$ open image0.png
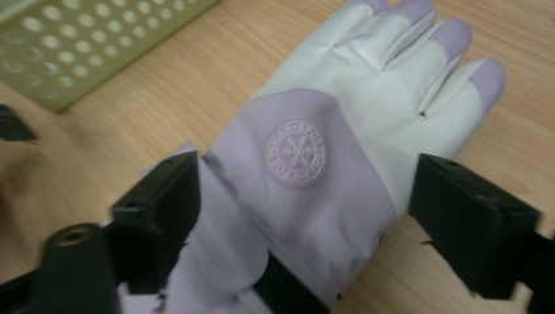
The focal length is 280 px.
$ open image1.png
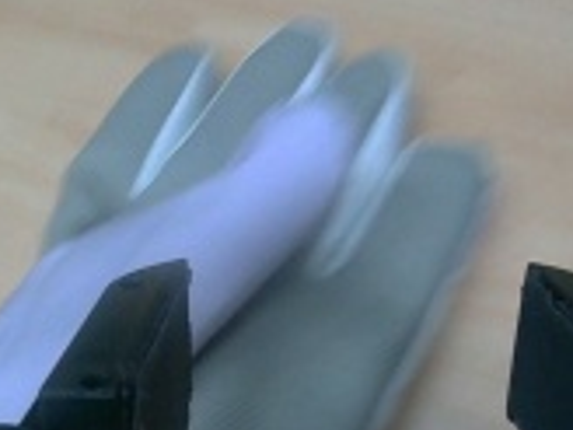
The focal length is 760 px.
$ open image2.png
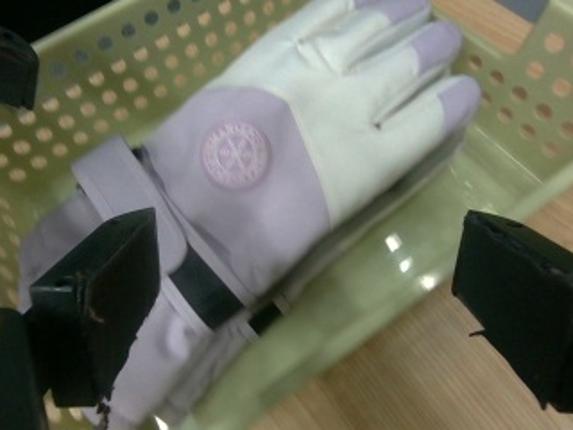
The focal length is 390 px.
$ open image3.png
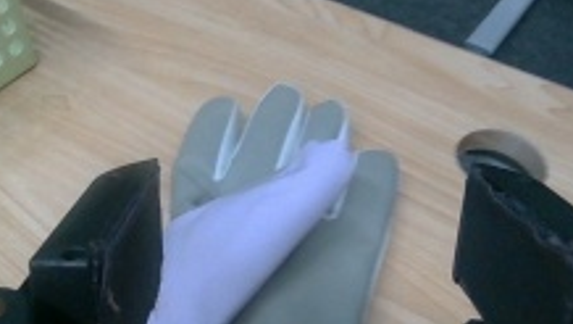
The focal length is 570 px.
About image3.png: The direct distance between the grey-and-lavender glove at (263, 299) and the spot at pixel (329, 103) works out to thirteen centimetres.
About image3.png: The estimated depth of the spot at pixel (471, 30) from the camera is one hundred forty-six centimetres.
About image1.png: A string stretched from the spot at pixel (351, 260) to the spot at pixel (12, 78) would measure sixteen centimetres.
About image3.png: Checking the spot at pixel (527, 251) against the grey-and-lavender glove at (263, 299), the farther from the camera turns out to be the grey-and-lavender glove at (263, 299).
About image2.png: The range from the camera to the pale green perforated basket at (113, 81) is twenty-three centimetres.
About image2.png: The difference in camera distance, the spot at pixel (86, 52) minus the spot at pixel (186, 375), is six centimetres.
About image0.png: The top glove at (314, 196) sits twelve centimetres from the camera.
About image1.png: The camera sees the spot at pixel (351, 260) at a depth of nineteen centimetres.
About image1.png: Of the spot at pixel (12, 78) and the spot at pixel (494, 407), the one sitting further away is the spot at pixel (12, 78).
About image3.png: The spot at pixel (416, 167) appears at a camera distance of thirty-two centimetres.
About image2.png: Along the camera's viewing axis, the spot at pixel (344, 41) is eighteen centimetres out.
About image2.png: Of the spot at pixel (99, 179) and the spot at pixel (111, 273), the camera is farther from the spot at pixel (99, 179).
